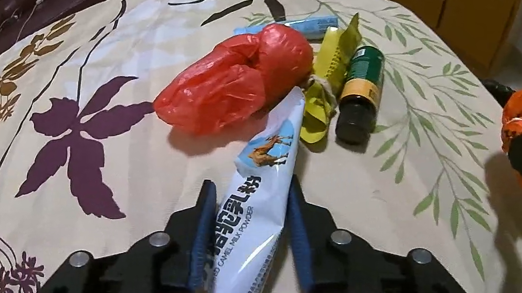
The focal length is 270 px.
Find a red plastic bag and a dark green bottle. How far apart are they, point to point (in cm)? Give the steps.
Red plastic bag: at (248, 71), depth ≈ 14.7 cm
Dark green bottle: at (359, 101), depth ≈ 14.4 cm
Gap across the image ≈ 6.4 cm
Depth gap = 14.7 - 14.4 = 0.3 cm
Distance = √(gap across the image² + depth gap²) = √(6.4² + 0.3²) = 6.4 cm
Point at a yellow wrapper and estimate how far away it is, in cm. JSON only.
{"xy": [339, 45], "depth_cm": 16.3}
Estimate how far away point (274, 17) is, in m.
0.243
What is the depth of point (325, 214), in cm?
9.1
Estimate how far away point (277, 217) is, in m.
0.099
